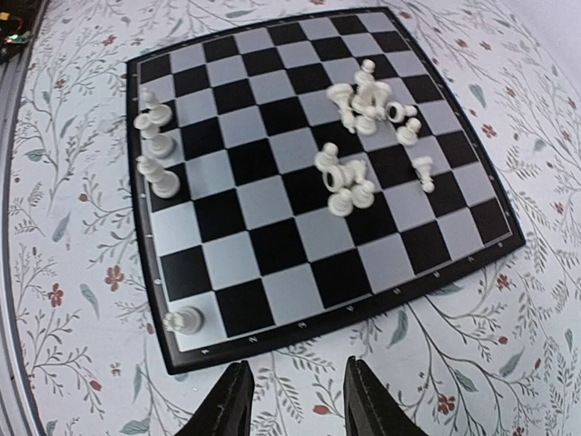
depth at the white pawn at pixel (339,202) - 0.197 m
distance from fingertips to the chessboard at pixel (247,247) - 0.112 m
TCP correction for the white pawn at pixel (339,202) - right by 0.030 m; up by 0.011 m
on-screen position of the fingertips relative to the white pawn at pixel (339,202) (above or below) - below
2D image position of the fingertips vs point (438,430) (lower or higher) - higher
